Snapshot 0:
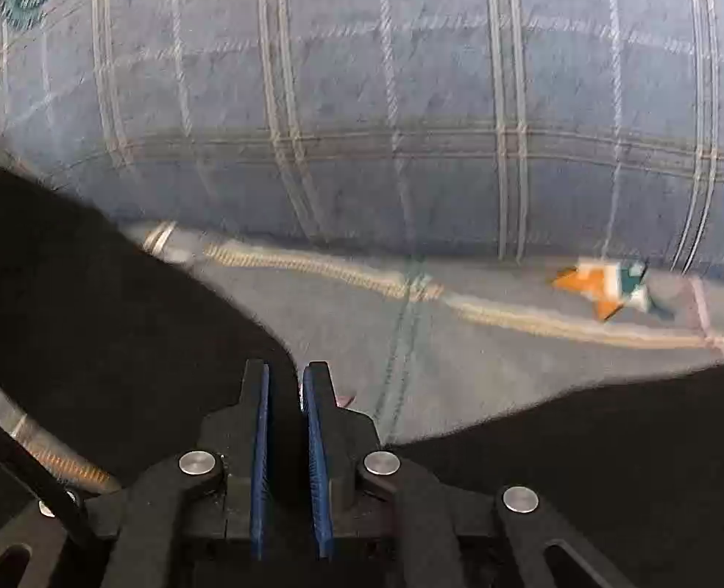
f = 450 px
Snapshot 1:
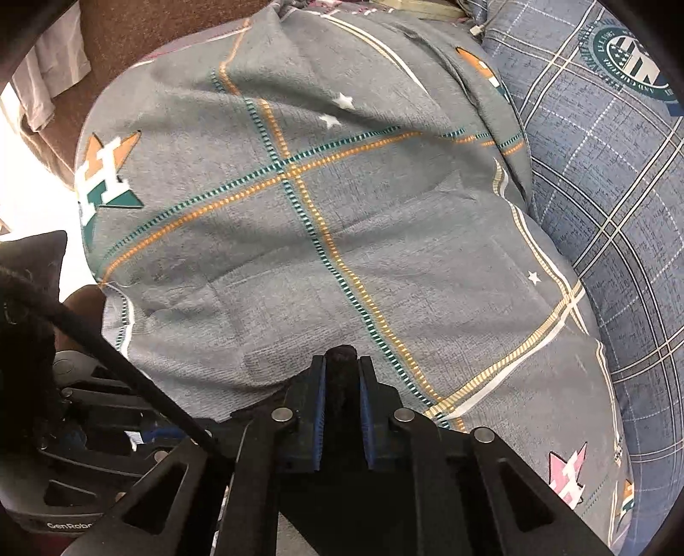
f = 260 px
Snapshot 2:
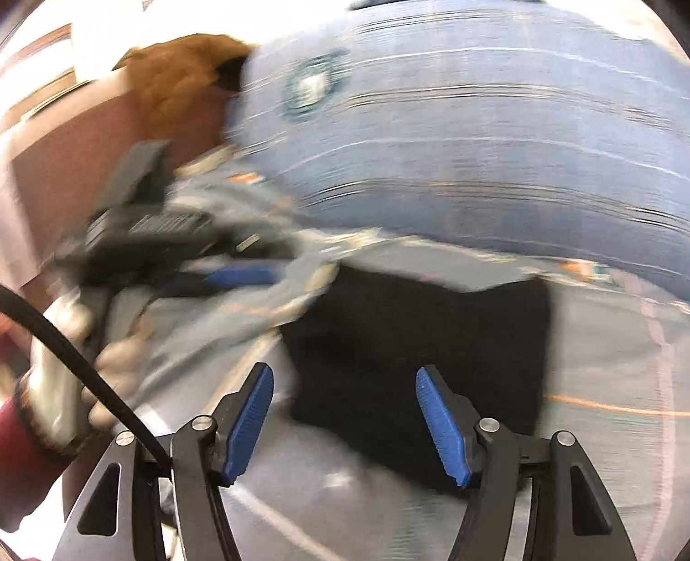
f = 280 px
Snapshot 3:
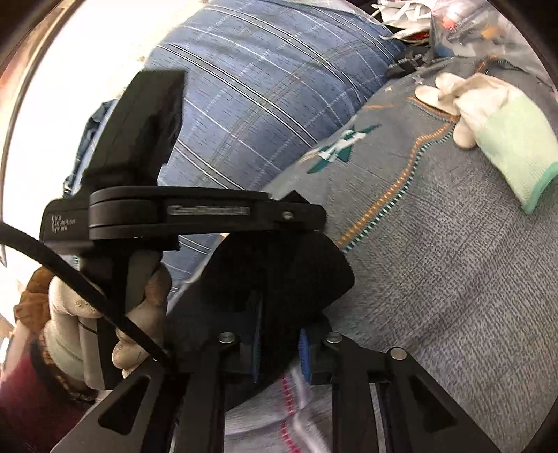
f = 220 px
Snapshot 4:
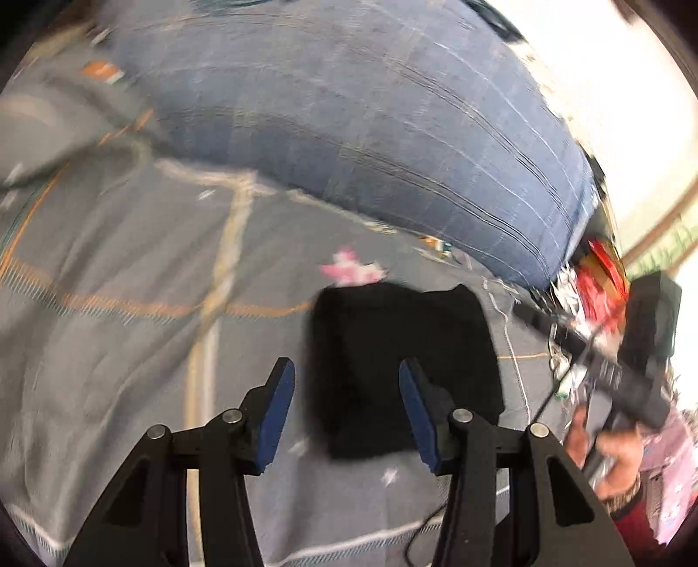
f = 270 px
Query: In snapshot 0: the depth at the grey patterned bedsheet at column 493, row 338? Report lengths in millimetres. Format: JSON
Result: {"result_mm": 274}
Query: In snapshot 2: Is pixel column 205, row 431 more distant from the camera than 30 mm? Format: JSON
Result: {"result": true}
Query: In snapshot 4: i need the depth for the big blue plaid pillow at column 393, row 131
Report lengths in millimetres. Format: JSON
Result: {"result_mm": 335}
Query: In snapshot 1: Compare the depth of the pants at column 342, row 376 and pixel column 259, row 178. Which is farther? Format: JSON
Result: {"result": "pixel column 259, row 178"}
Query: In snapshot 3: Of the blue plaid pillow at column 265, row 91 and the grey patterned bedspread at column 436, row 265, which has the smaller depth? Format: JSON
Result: {"result": "grey patterned bedspread"}
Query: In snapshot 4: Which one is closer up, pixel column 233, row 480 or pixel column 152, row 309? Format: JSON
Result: {"result": "pixel column 233, row 480"}
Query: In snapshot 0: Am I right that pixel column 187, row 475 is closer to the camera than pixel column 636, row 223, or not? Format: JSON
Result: {"result": true}
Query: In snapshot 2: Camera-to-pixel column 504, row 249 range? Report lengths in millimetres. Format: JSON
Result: {"result_mm": 382}
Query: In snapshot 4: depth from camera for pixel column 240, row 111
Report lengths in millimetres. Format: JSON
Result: {"result_mm": 262}
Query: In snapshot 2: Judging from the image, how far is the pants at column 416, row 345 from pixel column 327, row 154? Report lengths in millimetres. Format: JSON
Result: {"result_mm": 369}
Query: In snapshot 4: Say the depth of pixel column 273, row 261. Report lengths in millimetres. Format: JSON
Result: {"result_mm": 257}
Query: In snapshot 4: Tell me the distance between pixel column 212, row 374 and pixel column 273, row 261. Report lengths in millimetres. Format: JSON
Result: {"result_mm": 127}
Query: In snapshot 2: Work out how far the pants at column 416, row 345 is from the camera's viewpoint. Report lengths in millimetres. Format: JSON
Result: {"result_mm": 232}
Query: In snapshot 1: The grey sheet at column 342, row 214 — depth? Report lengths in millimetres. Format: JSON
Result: {"result_mm": 194}
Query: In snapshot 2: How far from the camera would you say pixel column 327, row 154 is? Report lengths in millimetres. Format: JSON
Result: {"result_mm": 458}
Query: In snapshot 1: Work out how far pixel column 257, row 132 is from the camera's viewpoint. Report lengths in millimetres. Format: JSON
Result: {"result_mm": 156}
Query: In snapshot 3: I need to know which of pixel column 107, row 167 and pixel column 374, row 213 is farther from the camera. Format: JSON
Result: {"result": "pixel column 374, row 213"}
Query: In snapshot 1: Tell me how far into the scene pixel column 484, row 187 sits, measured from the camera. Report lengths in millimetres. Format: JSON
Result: {"result_mm": 225}
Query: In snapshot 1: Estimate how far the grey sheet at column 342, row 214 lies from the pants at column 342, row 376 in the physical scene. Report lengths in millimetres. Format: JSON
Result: {"result_mm": 127}
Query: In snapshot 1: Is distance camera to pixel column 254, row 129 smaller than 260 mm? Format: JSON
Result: {"result": true}
